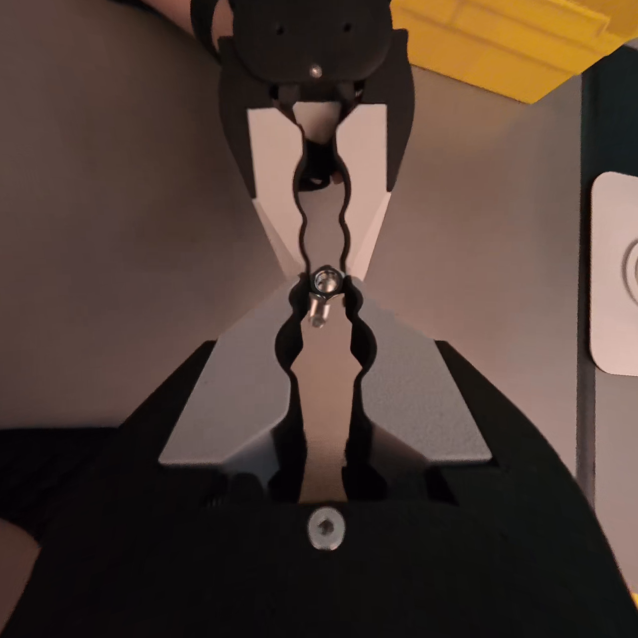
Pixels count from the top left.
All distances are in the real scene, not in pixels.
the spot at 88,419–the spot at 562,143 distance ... 21 inches.
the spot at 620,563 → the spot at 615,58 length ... 22 inches.
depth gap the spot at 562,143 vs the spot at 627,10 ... 4 inches.
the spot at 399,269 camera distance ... 12 inches.
